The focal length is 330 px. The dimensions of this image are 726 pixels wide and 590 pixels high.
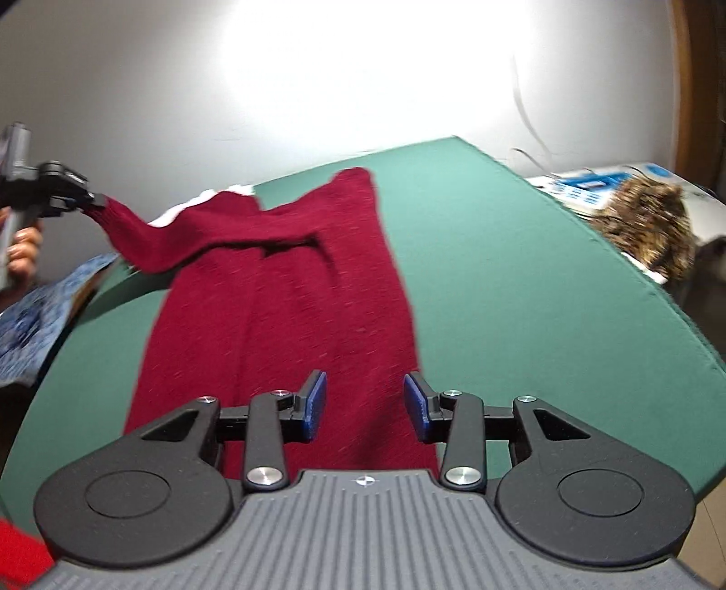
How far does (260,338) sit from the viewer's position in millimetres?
271

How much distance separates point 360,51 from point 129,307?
66.6 centimetres

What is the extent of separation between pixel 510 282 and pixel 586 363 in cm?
10.7

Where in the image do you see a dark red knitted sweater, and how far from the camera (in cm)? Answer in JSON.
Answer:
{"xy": [291, 318], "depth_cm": 28.8}

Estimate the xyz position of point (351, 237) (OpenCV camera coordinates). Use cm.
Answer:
(-1.8, -6.7, 37.7)

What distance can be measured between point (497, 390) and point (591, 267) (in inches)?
6.84

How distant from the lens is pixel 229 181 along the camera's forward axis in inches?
28.35

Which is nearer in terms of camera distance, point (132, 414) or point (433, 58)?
point (132, 414)

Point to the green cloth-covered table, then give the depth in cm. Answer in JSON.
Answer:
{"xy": [522, 272], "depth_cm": 29.1}

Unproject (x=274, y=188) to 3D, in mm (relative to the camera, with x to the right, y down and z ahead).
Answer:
(-193, -227, 671)

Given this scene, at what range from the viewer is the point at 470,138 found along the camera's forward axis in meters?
0.748

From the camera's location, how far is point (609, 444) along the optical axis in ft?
0.184

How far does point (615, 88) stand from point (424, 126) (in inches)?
26.31

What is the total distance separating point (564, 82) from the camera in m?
0.670

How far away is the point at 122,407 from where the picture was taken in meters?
0.248

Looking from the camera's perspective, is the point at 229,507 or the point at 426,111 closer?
the point at 229,507

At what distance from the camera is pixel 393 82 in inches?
25.65

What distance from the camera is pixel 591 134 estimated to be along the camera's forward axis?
29.98 inches

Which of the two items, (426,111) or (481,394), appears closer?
(481,394)
